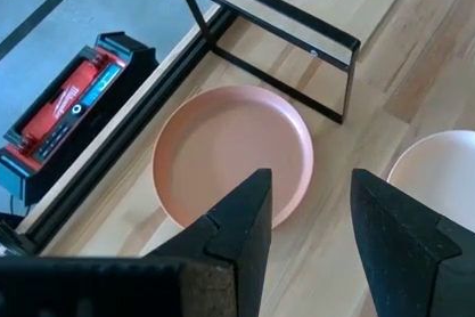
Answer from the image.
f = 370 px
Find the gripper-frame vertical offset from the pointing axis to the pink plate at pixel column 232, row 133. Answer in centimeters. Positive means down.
11.3
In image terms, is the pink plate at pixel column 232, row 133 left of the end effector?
yes
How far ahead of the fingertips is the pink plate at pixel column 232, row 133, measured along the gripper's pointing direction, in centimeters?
32.4
